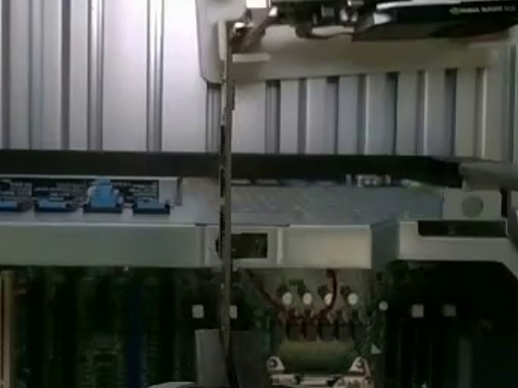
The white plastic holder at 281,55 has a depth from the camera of thirty-nine centimetres.
